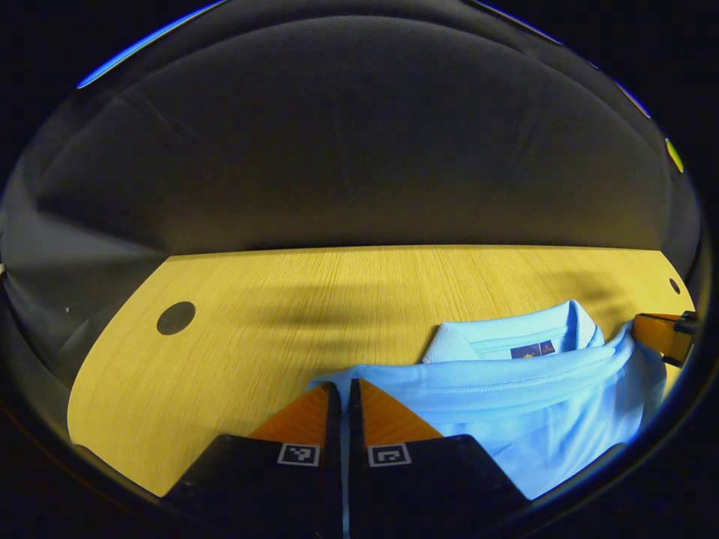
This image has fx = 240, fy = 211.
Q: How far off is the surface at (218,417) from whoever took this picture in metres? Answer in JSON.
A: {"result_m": 0.117}
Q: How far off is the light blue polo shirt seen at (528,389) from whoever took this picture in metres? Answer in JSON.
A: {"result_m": 0.115}
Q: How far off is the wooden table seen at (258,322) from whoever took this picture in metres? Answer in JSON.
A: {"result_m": 0.194}
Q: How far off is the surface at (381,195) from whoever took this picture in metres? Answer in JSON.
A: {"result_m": 0.203}
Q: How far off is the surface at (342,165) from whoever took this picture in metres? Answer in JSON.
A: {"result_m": 0.176}
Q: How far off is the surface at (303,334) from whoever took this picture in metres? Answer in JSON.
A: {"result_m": 0.183}
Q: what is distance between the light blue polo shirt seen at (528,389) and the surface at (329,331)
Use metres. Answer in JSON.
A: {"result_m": 0.164}
